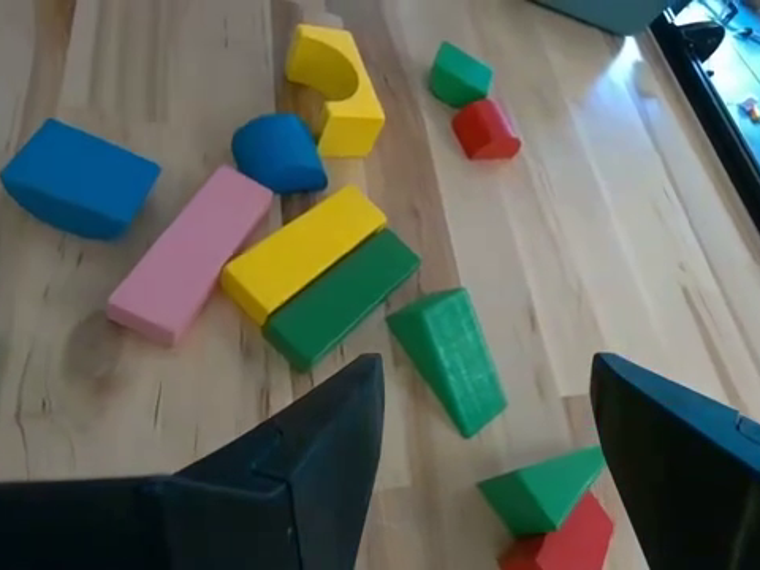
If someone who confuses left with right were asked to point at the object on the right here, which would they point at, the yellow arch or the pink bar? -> the pink bar
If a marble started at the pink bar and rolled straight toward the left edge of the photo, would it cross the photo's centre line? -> no
